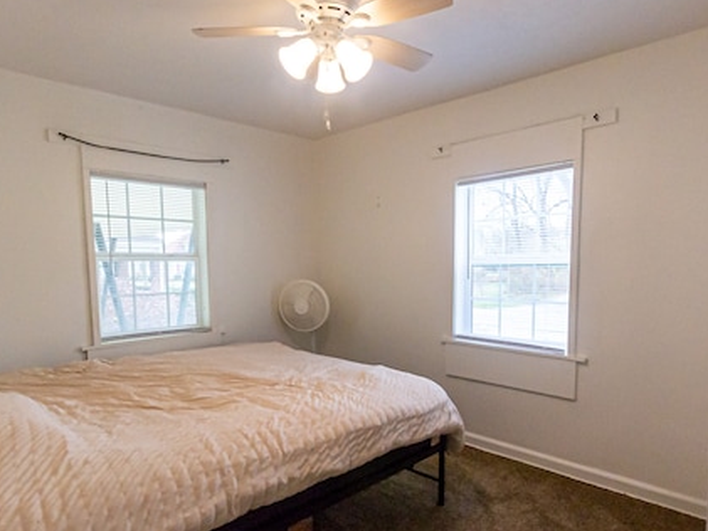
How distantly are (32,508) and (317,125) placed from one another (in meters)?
3.31

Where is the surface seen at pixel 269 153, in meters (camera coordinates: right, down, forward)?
(-0.73, -0.97, 4.03)

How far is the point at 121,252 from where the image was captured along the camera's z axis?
3246 mm

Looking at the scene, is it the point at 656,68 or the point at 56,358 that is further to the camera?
the point at 56,358

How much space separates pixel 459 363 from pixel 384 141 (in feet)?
6.19

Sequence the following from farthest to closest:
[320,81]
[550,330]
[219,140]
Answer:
[219,140], [550,330], [320,81]

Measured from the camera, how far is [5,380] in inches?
94.7

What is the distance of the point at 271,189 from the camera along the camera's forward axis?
404 centimetres

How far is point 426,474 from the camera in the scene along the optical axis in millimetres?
2617

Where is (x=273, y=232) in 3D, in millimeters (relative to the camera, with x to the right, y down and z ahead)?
(-717, -279, 4040)

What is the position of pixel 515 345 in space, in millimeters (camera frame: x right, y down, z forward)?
(1107, 553, 2981)

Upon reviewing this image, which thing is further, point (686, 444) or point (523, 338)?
point (523, 338)

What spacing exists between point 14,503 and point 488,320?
9.09ft

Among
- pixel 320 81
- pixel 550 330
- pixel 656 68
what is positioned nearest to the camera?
pixel 320 81

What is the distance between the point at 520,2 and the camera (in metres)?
2.02

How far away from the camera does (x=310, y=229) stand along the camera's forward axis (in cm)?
432

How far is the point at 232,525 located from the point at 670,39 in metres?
3.04

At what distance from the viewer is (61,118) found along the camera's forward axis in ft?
9.66

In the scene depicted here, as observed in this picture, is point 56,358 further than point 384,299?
No

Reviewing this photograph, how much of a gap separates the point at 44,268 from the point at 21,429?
5.40 feet

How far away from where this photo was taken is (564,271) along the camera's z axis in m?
2.78

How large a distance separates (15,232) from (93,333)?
0.76 m

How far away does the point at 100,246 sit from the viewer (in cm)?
314
